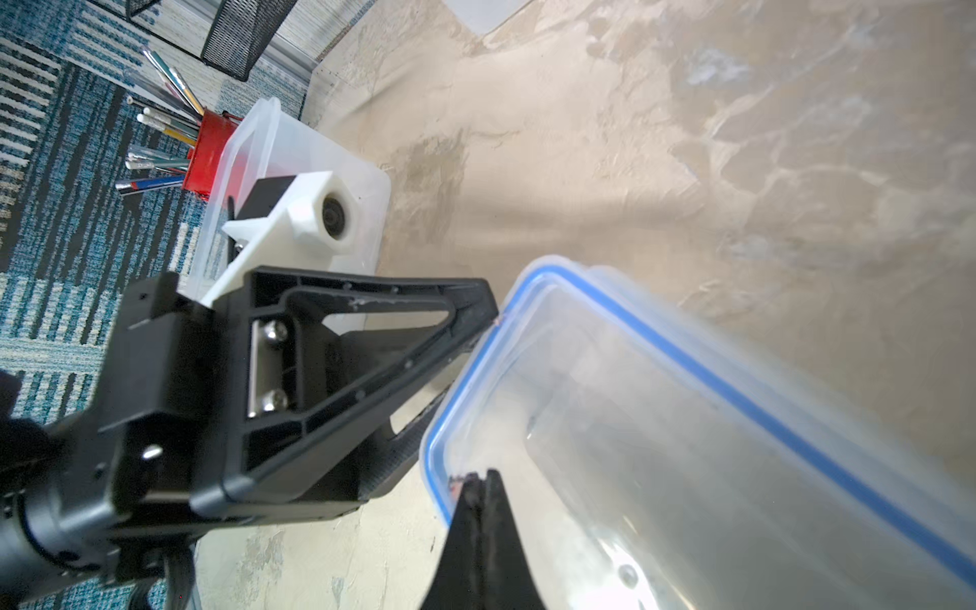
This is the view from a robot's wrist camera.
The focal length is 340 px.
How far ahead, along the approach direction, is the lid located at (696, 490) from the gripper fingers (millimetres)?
14

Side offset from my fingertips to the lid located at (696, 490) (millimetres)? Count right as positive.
71

